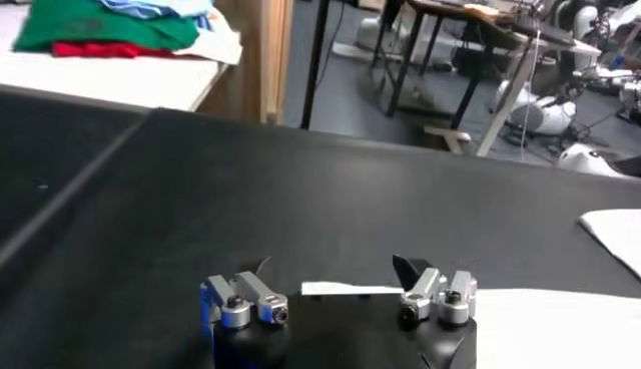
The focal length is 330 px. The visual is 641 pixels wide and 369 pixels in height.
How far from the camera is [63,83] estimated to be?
46.5 centimetres

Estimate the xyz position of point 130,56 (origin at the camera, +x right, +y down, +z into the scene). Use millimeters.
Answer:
(-328, -222, 561)

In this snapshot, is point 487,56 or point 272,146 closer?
point 272,146

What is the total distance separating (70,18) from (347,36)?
363.4 cm

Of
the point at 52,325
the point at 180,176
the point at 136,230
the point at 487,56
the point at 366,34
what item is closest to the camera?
the point at 52,325

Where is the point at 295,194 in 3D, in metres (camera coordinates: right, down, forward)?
(-0.028, 0.009, 0.363)

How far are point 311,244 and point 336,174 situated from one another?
0.115 meters

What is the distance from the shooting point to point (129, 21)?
1.853ft

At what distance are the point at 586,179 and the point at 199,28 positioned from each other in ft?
2.332

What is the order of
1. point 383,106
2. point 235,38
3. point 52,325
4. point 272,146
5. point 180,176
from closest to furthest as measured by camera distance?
point 52,325
point 180,176
point 272,146
point 235,38
point 383,106

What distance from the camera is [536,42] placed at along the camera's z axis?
124.1cm

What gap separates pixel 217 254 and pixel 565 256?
0.363 meters

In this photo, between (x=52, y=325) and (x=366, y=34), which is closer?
(x=52, y=325)

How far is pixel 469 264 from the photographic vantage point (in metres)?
0.325

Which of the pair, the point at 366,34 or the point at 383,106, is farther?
the point at 366,34

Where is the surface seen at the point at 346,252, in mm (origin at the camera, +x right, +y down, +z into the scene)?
(23, 62, 311)

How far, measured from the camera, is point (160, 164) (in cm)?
36.4

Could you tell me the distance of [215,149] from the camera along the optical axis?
40.1 centimetres

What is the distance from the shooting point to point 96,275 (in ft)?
0.835

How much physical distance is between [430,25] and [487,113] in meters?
1.168

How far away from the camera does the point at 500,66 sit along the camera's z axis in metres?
3.537

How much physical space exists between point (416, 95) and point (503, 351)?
2.718 metres

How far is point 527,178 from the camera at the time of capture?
46.5 cm
